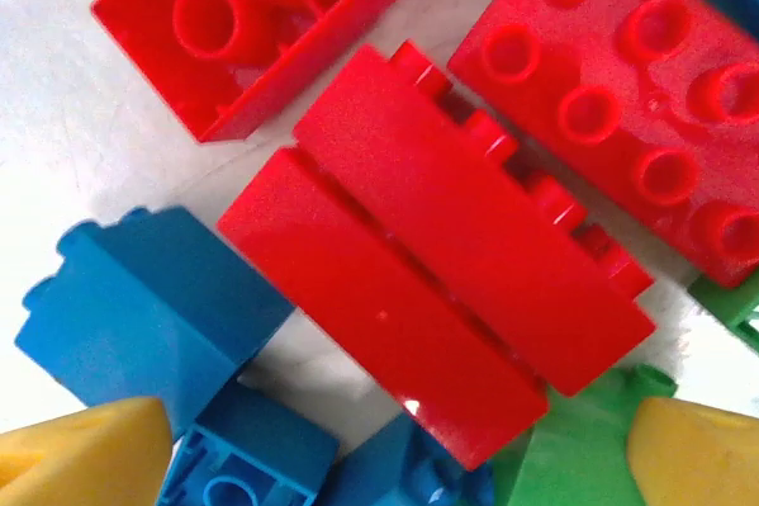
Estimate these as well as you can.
Going straight to the small green studded plastic brick at column 564, row 482 from the blue brick at column 153, row 311, does the wrist move toward the image's right or left side? Answer: right
To crop away whatever lies beyond the small green studded plastic brick at column 564, row 482, on the side opposite the blue brick at column 153, row 311, which edge of the image would you trim, left or right? Answer: right
